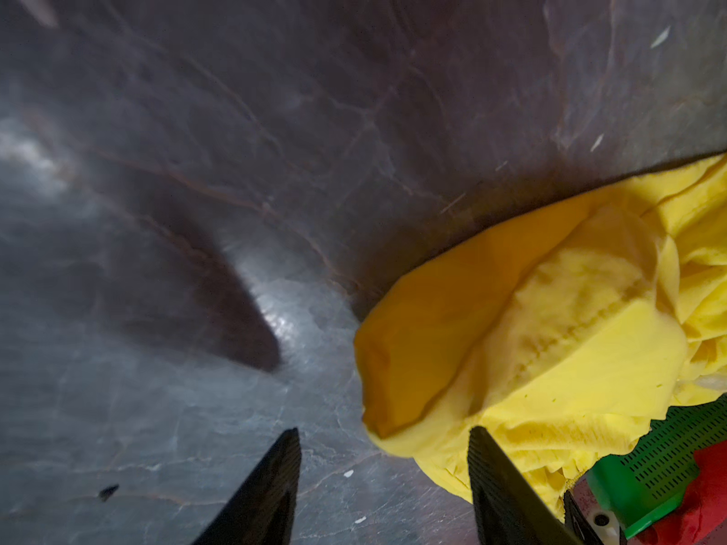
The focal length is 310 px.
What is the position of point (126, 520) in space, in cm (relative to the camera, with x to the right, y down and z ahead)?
(-8.5, 8.4, 11.8)

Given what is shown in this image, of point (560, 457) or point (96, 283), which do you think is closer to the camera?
point (96, 283)

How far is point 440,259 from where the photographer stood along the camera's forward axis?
0.099m

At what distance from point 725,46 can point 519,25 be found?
0.308 ft

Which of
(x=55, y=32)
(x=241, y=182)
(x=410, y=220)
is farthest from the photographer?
(x=410, y=220)

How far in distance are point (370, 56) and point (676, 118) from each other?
12.6 cm

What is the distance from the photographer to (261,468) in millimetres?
78

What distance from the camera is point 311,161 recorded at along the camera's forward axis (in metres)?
0.070

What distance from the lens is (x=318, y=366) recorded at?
111 millimetres

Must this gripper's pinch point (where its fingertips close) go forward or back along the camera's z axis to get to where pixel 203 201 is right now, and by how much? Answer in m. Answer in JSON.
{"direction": "back", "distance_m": 0.027}

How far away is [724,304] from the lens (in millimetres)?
154

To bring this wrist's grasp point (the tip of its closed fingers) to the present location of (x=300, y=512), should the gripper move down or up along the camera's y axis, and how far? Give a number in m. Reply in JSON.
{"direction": "down", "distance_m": 0.073}

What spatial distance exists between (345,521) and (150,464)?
0.155m

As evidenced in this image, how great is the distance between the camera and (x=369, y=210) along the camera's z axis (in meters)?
0.083

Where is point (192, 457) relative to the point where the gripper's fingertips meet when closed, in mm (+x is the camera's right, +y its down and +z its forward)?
(-65, 10, 18)

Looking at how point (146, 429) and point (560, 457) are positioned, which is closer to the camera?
point (146, 429)

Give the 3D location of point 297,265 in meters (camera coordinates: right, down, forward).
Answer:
(-0.017, -0.002, 0.084)

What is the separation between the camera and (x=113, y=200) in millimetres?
61

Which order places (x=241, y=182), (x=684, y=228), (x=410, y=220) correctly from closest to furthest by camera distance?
(x=241, y=182)
(x=410, y=220)
(x=684, y=228)

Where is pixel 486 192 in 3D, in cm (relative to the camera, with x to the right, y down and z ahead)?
(3.9, -2.4, 9.4)

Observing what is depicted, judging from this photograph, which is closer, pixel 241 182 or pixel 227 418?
pixel 241 182

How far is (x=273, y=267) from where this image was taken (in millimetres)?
82

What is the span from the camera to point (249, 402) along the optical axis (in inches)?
4.22

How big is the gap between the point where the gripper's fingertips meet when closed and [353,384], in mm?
33

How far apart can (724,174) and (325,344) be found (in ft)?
0.645

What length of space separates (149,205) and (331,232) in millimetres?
39
